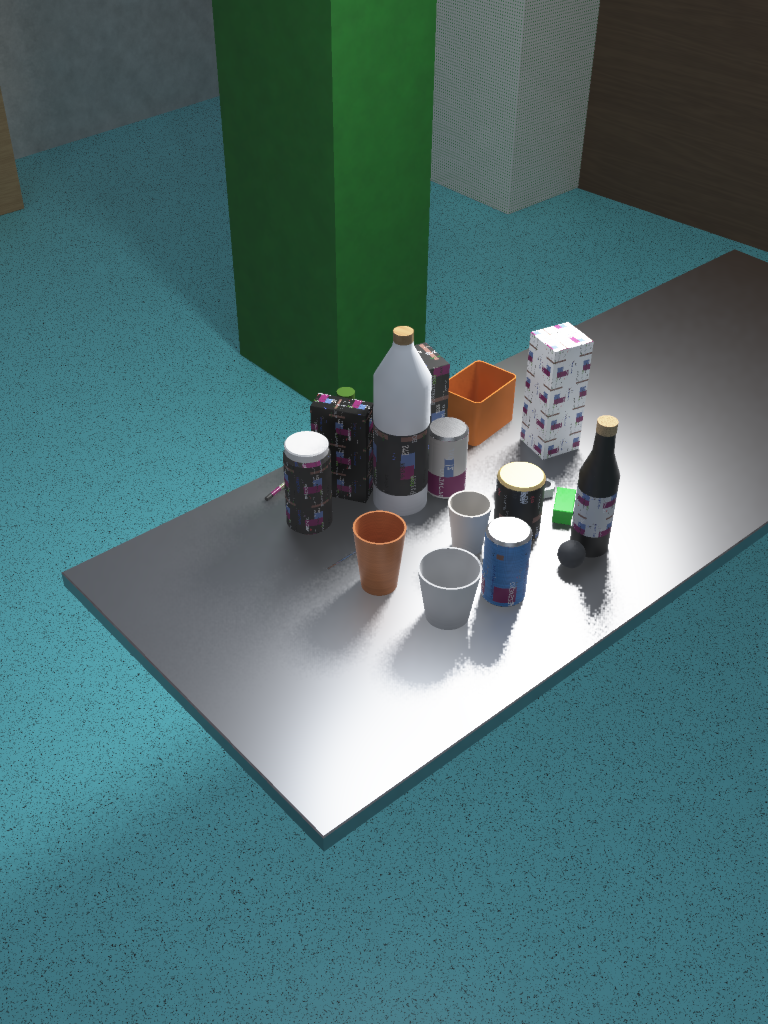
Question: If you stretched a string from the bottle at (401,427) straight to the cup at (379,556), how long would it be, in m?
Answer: 0.22

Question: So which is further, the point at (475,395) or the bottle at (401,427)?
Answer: point at (475,395)

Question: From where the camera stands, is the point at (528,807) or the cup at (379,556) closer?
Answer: cup at (379,556)

